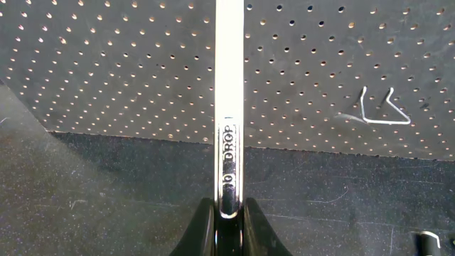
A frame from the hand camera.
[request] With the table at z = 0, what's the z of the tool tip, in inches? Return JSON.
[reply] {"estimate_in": 7.5}
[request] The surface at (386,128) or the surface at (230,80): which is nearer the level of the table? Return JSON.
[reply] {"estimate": "surface at (386,128)"}
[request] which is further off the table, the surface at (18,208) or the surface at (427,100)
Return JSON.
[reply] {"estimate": "surface at (427,100)"}
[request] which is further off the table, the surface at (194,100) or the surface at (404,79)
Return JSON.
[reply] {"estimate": "surface at (404,79)"}
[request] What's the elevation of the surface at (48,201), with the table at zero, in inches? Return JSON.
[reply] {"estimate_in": 0.0}
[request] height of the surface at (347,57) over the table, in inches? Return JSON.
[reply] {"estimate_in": 6.0}
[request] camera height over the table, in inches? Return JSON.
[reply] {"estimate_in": 11.4}
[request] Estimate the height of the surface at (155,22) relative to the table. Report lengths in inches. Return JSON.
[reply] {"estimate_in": 7.1}
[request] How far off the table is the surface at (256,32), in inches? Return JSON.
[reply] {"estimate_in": 6.8}
